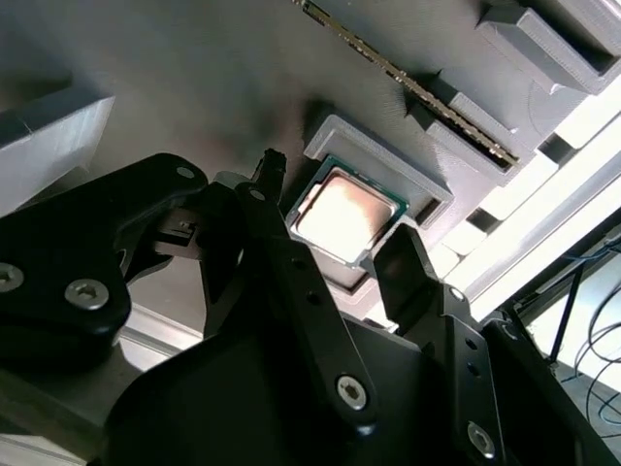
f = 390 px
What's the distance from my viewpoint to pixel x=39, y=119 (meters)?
0.110
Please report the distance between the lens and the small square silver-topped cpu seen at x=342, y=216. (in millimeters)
148
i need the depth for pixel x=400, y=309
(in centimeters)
13.0
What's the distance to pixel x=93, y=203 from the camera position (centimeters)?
8.4
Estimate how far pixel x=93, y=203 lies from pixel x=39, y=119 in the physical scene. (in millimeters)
48
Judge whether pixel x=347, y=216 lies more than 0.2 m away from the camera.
Nope.
